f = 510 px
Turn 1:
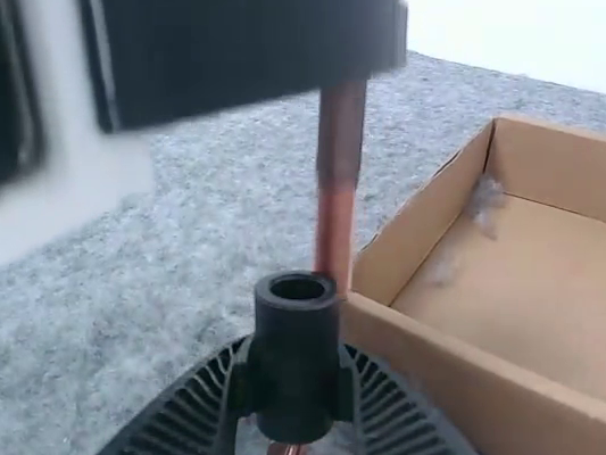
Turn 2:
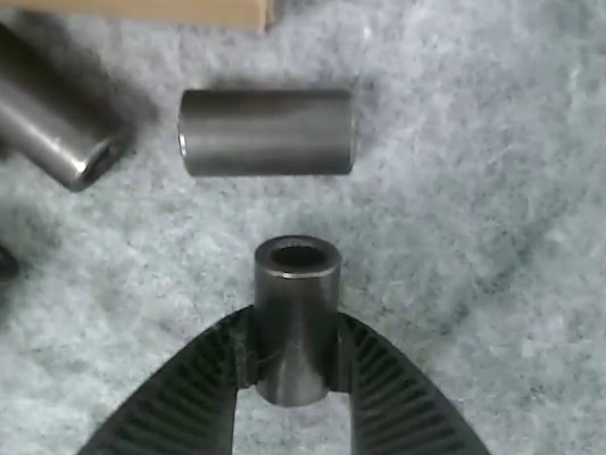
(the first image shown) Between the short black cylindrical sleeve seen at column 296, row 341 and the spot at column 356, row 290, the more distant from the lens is the spot at column 356, row 290.
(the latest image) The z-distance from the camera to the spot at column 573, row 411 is 13 cm.
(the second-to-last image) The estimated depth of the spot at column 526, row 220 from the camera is 24 cm.
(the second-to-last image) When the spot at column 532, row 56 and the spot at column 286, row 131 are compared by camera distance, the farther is the spot at column 532, row 56.
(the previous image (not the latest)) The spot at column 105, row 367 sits 19 cm from the camera.
